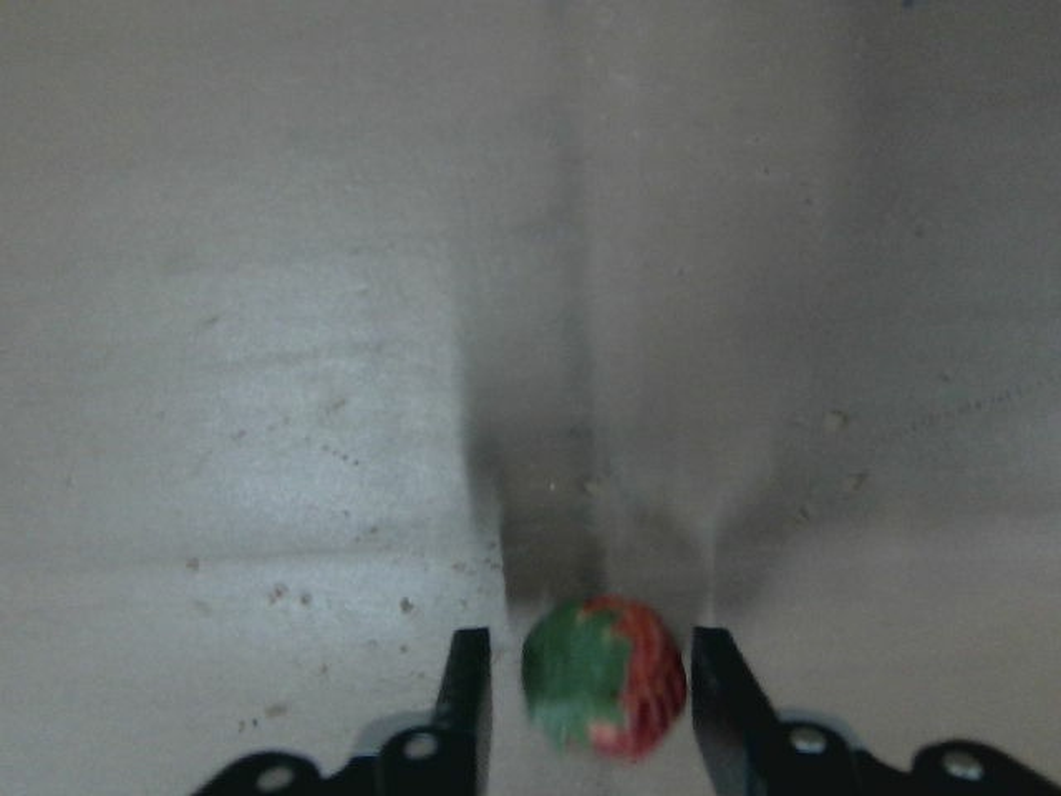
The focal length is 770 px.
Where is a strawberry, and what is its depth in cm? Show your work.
Location: (602, 659)
Endpoints: (523, 659), (686, 690)
Size in pixels = √((686 − 523)² + (690 − 659)²) = 166 px
True size ≈ 3.2 cm
Depth = focal length × true size ÷ size in pixels = 770 × 3.2 ÷ 166 = 14.8 cm
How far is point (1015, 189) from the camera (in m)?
0.144
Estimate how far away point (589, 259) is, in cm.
14.9
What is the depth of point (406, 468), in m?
0.161
